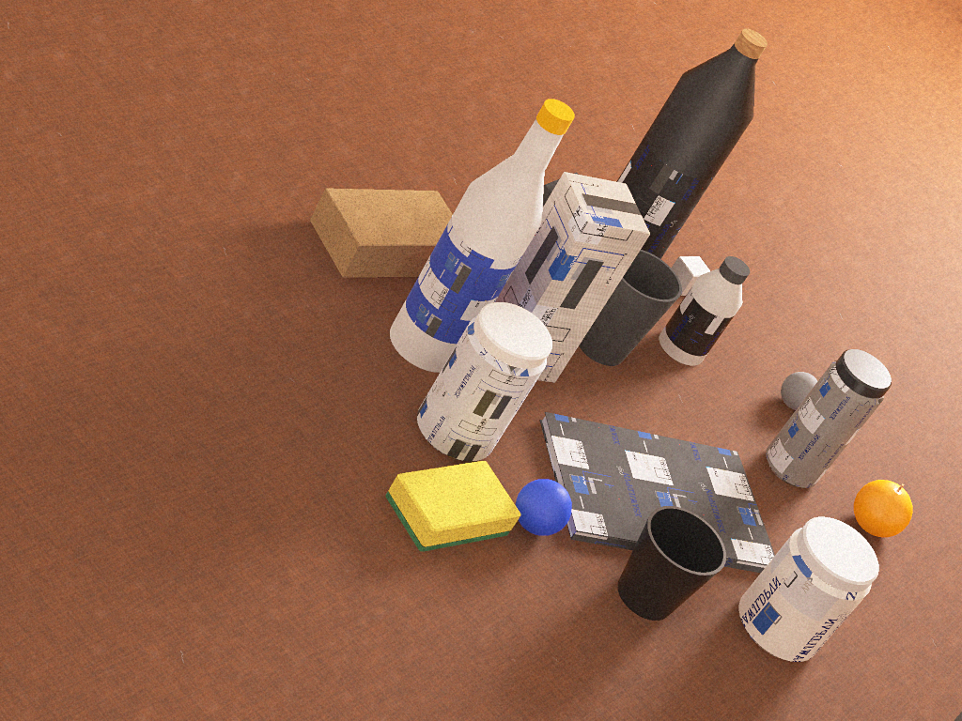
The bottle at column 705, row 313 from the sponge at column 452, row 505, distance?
0.46 m
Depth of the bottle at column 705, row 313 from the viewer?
1.97 m
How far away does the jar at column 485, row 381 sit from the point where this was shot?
1.67 m
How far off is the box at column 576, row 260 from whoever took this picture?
1.76 m
